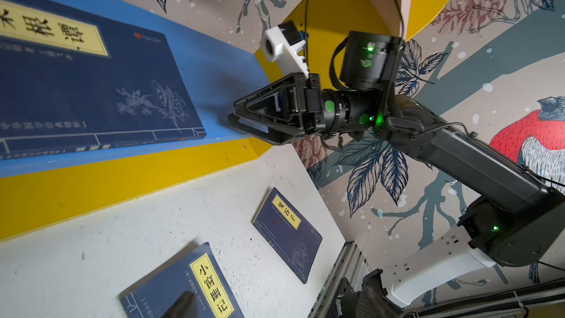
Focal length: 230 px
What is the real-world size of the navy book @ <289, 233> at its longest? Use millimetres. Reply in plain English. Physically, the navy book @ <289, 233> is about 187 millimetres in length.
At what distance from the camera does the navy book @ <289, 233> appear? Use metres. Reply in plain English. The navy book @ <289, 233> sits 0.55 metres from the camera.
